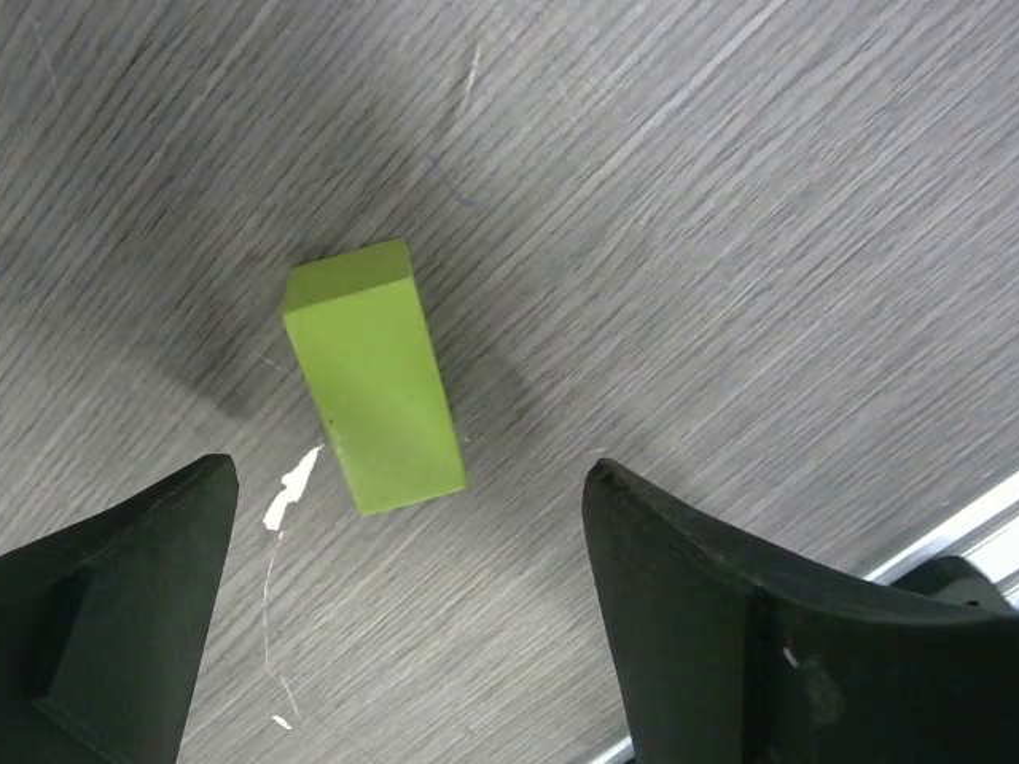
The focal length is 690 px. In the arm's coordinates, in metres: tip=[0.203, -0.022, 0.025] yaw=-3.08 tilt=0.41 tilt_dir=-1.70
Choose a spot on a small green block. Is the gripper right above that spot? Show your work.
Small green block: pixel (354, 317)
Spot straight below the gripper: (404, 473)
Gap right in the image ~ -0.010 m
Gap up in the image ~ 0.040 m
Image right, in the arm's axes = (cos(yaw), sin(yaw)) = (cos(-3.08), sin(-3.08)) = (-0.998, -0.062)
Image up, in the arm's axes = (-sin(yaw), cos(yaw)) = (0.062, -0.998)
Move = gap right * image right + gap up * image up = -0.010 * (-0.998, -0.062) + 0.040 * (0.062, -0.998) = (0.012, -0.039) m
Target = tip + move = (0.203, -0.022) + (0.012, -0.039) = (0.215, -0.061) m
Length of the move = sqrt(0.012**2 + (-0.039)**2) = 0.041 m
Lined up (within 0.02 m)? 0.041 >= 0.02, so no
